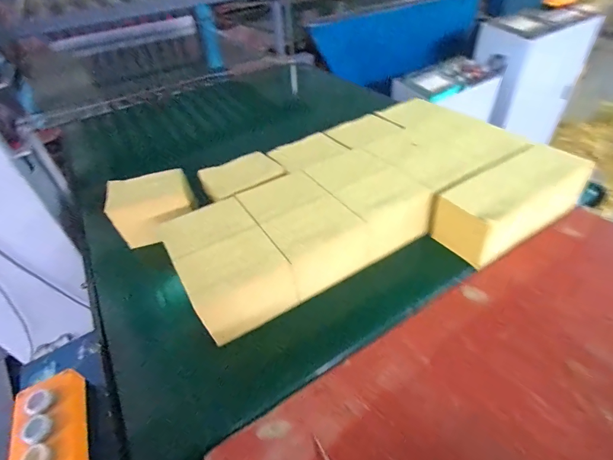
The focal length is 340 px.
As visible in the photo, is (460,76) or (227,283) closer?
(227,283)

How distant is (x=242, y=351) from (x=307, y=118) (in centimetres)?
179.0

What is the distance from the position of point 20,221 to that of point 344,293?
0.996 meters

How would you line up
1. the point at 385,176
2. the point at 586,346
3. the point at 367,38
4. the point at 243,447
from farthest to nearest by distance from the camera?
1. the point at 367,38
2. the point at 385,176
3. the point at 586,346
4. the point at 243,447

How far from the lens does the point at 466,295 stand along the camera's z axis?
0.615 m

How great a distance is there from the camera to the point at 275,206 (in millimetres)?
677

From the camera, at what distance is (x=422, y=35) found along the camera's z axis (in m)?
2.197

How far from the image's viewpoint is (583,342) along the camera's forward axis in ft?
1.764

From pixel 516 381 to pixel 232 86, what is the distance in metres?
1.823

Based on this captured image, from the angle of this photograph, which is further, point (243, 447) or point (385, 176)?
point (385, 176)

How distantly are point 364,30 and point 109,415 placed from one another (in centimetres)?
223.0

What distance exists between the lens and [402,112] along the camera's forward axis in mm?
922

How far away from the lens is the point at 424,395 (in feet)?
1.631

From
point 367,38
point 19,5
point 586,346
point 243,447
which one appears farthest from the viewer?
point 367,38

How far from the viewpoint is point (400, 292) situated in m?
0.658

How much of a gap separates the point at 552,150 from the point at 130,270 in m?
0.902

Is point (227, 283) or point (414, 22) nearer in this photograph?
point (227, 283)

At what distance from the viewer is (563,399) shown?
47.8 centimetres

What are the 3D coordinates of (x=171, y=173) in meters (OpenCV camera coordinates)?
(-0.295, -0.122, 0.752)

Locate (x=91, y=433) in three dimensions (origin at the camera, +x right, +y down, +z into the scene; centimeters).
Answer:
(-28.2, 26.7, 45.1)

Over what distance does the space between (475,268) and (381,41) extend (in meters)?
1.918

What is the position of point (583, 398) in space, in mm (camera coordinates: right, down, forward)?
(385, 234, 479)

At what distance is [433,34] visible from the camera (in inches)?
87.25
